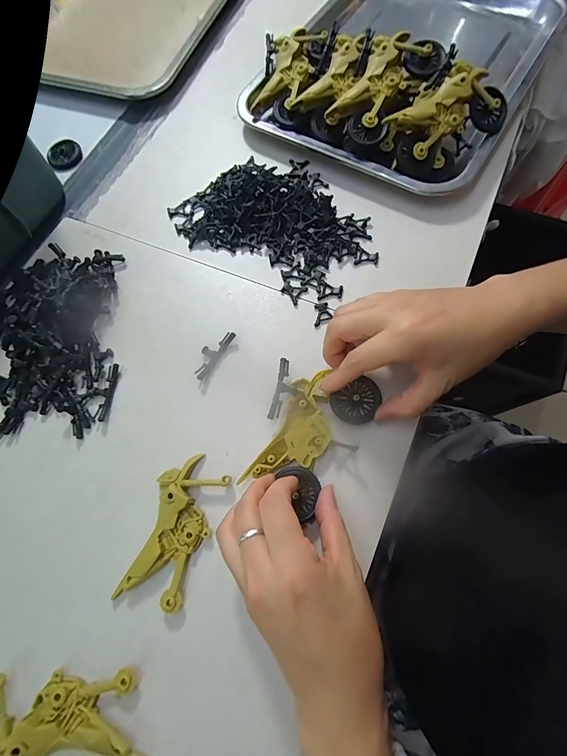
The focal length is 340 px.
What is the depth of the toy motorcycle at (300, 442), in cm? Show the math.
Endpoints: (356, 379), (305, 525)
Real size ~ 11.6 cm
Apparent size = sqrt((356 - 305)**2 + (525 - 379)**2) = 155 px
Distance = focal length * real size / apparent size = 340 * 11.6 / 155 = 25.4 cm
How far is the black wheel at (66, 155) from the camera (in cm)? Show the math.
Endpoints: (46, 155), (82, 155)
Real size ~ 4.1 cm
Apparent size = 82 - 46 = 36 px
Distance = focal length * real size / apparent size = 340 * 4.1 / 36 = 38.7 cm
